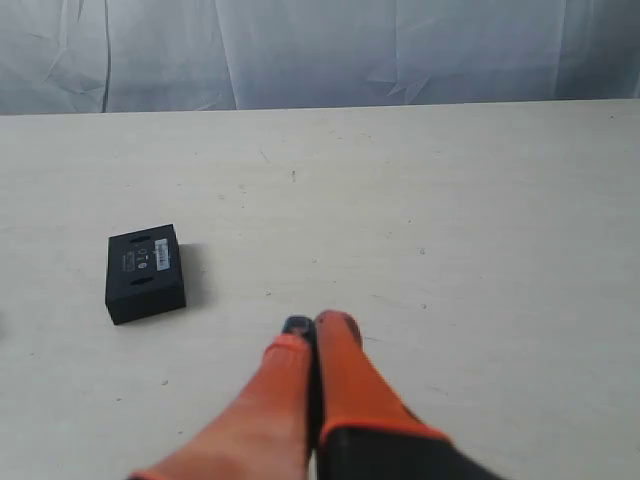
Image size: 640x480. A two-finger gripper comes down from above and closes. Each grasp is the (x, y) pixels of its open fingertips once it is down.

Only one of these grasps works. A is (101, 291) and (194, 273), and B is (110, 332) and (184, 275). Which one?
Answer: A

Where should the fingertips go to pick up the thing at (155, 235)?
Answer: [[98, 289], [196, 265]]

